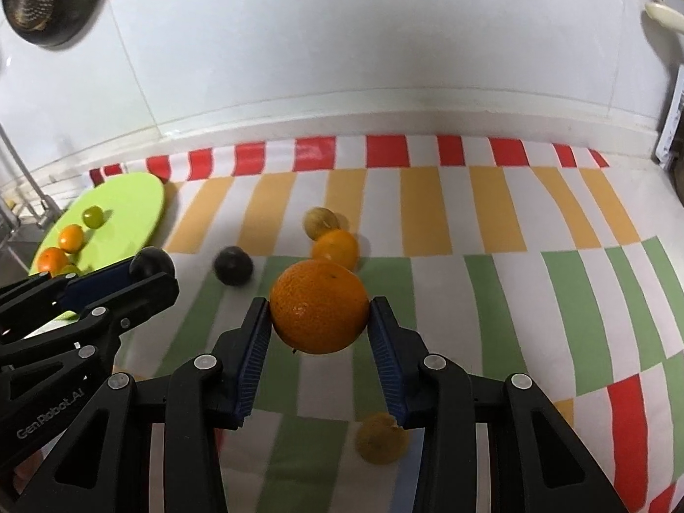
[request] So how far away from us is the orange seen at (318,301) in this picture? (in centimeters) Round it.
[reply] 11 centimeters
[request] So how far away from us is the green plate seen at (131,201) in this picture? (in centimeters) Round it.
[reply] 31 centimeters
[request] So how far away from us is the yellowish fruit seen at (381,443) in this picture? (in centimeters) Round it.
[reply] 11 centimeters
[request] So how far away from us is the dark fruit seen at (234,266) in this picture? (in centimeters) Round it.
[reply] 20 centimeters
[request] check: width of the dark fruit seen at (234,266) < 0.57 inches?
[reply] Nope
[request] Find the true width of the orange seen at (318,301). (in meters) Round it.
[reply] 0.04 meters
